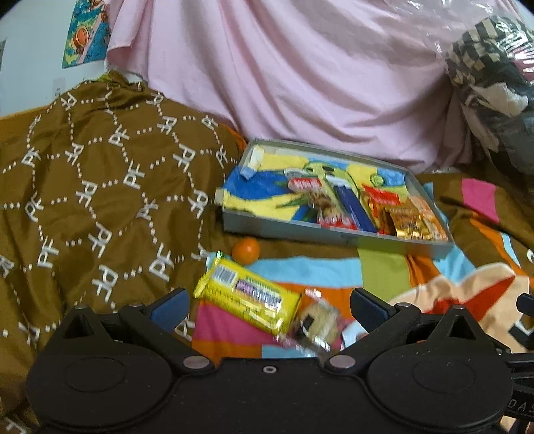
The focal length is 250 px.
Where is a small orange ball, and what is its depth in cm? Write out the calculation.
Pixel: (246, 250)
Endpoints: (231, 251), (261, 251)
Span in the image = 261 − 231 = 30 px
Real span ≈ 3.7 cm
Distance = focal length × real span / span in the image = 250 × 3.7 / 30 = 30.8 cm
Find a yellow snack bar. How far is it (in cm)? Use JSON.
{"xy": [247, 295], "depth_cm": 25.4}
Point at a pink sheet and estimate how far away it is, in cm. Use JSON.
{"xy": [283, 76], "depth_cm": 45.0}
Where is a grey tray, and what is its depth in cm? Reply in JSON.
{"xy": [330, 235], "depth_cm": 31.1}
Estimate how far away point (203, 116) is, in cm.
36.4
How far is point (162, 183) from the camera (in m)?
0.29
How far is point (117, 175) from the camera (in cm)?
27.4
